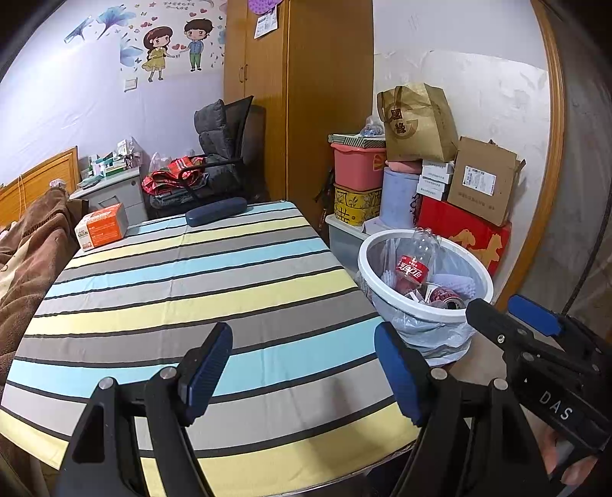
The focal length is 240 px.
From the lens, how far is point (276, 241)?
413mm

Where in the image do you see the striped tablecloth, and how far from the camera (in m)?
(184, 291), 0.296 m

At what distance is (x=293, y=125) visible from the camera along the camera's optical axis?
2.813ft

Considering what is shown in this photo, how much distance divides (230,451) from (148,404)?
0.426 feet

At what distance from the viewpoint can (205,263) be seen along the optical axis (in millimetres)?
353

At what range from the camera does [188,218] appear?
45.6 cm

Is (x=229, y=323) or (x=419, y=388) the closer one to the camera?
(x=419, y=388)

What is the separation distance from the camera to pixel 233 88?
1063 mm

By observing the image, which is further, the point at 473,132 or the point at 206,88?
the point at 206,88

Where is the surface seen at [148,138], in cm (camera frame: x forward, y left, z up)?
(109.3, 97.2, 79.4)

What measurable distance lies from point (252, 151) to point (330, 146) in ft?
1.284

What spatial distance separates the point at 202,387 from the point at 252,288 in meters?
0.235

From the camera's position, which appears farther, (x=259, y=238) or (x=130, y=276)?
(x=259, y=238)

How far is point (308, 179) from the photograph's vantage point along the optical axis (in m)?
1.039

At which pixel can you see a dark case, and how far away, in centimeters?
[216,211], 48.2 centimeters

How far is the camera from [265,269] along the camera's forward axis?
342mm

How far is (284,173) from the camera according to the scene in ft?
3.178

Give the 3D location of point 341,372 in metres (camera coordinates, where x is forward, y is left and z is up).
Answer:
(0.204, -0.037, -0.102)

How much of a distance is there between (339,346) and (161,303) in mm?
230

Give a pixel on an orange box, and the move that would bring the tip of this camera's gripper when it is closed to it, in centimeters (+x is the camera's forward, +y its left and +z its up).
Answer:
(101, 231), offset (25.4, 45.4, 10.7)
